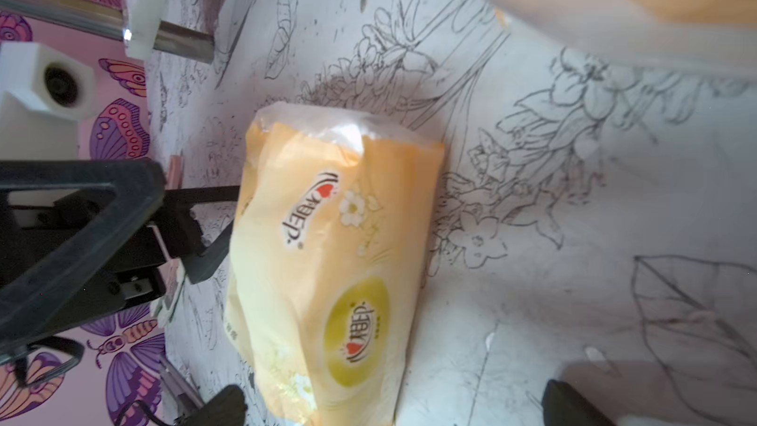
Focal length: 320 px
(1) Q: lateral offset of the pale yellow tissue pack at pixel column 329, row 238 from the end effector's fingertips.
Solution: Estimate: 21 mm left.
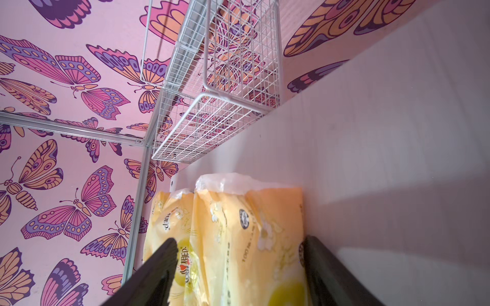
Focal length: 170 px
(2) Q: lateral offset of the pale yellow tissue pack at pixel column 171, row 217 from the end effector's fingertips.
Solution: Estimate: 77 mm left.
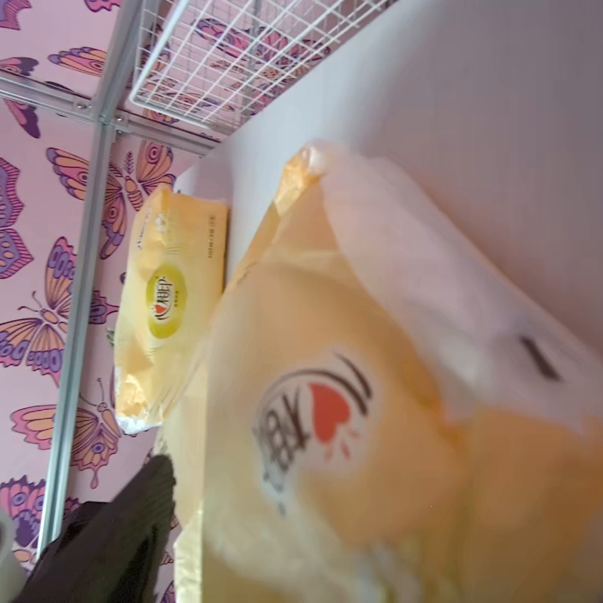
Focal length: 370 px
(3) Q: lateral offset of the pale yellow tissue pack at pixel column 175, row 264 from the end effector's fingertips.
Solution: Estimate: 75 mm left.
